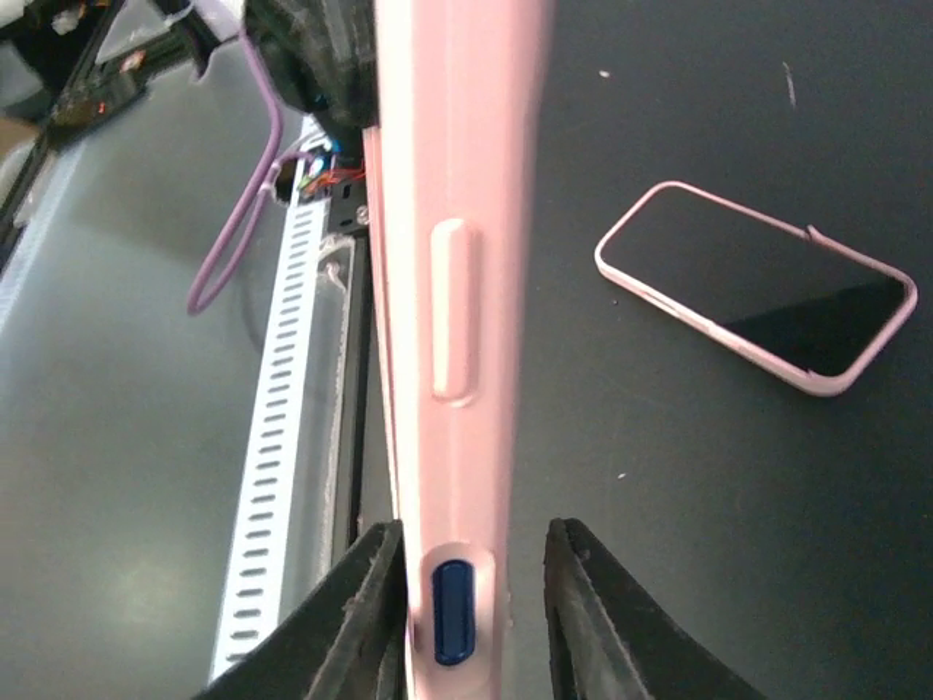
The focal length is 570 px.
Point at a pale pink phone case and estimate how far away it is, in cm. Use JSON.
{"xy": [818, 385], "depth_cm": 26.6}
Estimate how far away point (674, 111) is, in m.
0.39
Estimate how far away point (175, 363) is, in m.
0.45
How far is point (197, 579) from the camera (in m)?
0.35
